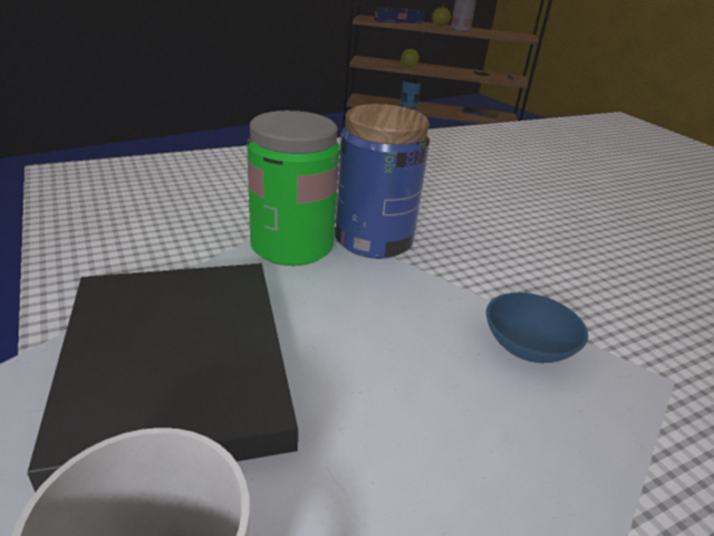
Prompt: Estimate depth: the jar @ (292, 187).
Options: 68cm | 48cm
Response: 48cm

Prompt: Straight-line distance, the box @ (169, 365) to the jar @ (292, 187)?
Options: 14cm | 19cm
Response: 19cm

Prompt: Camera-to-spot at pixel (283, 210) range?
Options: 103cm | 50cm | 11cm | 24cm
Response: 50cm

